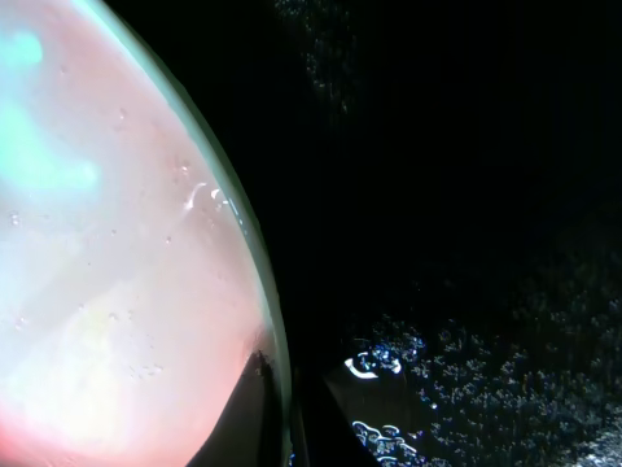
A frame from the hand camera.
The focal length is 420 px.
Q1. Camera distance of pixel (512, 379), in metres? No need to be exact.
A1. 0.09 metres

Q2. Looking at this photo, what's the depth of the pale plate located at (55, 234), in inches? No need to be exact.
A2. 4 inches

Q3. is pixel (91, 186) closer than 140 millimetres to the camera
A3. yes

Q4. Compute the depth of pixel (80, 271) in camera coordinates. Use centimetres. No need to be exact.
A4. 10 centimetres

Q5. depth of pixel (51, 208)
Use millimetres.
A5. 92 millimetres

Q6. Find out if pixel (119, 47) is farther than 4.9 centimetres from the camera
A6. yes

